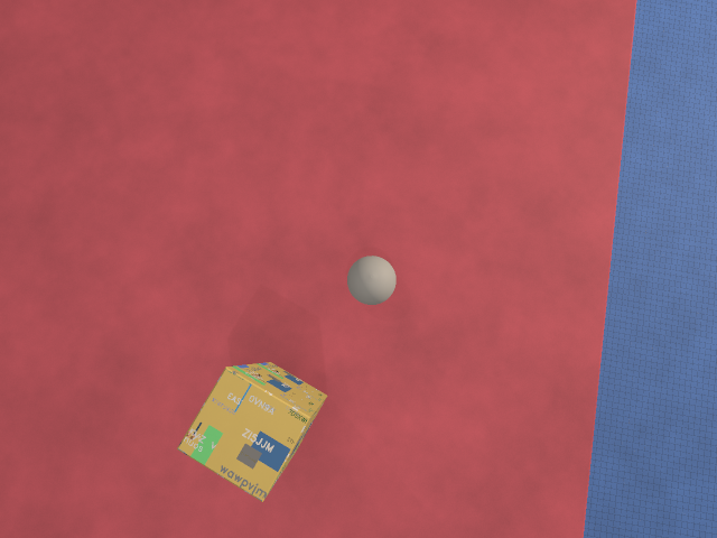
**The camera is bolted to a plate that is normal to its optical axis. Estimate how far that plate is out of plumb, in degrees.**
about 80°

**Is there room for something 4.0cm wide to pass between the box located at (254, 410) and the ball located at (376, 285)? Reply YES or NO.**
YES

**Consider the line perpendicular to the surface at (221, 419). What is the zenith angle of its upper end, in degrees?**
about 0°

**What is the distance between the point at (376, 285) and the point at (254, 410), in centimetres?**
about 14.7cm

